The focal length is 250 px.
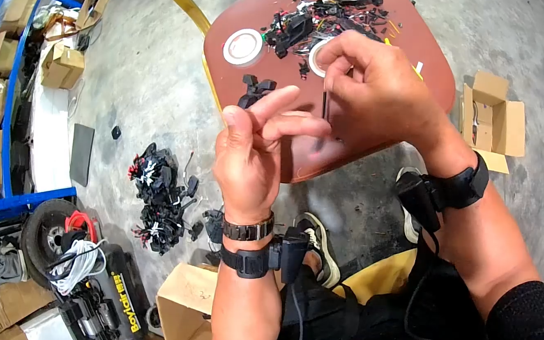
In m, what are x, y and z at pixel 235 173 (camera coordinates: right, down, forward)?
(-0.033, 0.003, 0.223)

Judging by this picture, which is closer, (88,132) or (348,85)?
(348,85)

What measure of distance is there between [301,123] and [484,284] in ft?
0.897

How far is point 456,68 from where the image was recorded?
2.236 feet

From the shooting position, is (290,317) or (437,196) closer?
(437,196)

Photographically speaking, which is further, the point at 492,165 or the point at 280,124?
the point at 492,165

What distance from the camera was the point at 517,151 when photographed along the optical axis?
1.657ft

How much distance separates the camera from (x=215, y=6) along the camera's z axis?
95.6 centimetres

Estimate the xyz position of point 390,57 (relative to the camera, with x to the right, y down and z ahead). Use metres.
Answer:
(0.096, -0.100, 0.184)

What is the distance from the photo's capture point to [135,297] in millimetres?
987

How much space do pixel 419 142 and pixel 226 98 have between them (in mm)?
327

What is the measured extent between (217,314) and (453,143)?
339mm

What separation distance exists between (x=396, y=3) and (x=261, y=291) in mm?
503

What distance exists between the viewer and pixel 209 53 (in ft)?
1.437

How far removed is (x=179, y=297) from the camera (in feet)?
2.160

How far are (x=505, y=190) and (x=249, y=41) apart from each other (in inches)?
37.77

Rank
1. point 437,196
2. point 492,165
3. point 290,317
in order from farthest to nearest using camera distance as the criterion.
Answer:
point 492,165 > point 290,317 > point 437,196

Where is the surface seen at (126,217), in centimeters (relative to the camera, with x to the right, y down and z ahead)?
(-73.0, 21.1, 108.4)

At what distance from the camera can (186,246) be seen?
958mm

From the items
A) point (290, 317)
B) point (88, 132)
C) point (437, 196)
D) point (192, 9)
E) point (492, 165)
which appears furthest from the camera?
point (88, 132)

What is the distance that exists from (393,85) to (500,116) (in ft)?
2.549

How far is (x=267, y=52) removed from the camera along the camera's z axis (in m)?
0.393

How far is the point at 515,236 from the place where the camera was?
6.62 inches
